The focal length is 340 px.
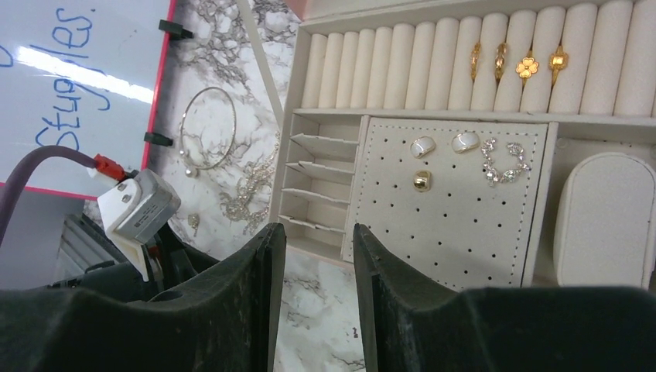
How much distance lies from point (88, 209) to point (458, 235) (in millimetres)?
673

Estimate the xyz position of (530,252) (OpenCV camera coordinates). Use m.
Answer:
(0.100, 0.032, 0.167)

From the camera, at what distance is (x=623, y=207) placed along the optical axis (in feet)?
0.469

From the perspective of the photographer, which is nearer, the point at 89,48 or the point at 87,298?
the point at 87,298

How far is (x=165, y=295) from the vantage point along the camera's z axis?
73 mm

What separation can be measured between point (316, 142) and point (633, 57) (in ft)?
0.594

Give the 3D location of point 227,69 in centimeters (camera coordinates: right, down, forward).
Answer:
(-12.9, -14.9, 42.0)

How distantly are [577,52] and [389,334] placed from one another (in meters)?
0.186

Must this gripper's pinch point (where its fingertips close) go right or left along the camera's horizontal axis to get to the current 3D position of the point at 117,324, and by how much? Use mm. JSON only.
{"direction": "left", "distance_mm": 20}

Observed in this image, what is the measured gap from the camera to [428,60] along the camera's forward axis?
212mm

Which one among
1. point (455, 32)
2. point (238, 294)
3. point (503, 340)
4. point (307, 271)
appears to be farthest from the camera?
point (307, 271)

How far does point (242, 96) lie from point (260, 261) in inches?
13.39

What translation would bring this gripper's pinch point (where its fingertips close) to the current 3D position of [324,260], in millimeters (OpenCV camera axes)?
(2, 30, 79)

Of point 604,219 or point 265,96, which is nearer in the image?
point 604,219

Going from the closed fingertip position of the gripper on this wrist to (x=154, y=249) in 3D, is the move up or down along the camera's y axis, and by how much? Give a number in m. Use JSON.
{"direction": "down", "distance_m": 0.029}

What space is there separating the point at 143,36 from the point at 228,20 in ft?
0.402

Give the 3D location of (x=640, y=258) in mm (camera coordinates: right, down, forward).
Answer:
(130, 30, 139)

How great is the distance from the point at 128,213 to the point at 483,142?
0.227 meters

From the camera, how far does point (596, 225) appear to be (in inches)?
5.81

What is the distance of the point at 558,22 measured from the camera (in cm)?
17.4

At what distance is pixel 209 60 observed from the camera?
0.440 metres

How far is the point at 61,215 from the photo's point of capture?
65.3 cm

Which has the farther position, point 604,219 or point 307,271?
point 307,271

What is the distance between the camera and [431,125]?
0.201 m

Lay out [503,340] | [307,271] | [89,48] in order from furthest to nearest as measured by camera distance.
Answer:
[89,48]
[307,271]
[503,340]

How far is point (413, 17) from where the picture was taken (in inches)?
8.35

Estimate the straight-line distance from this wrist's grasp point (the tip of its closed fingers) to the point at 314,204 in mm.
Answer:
129
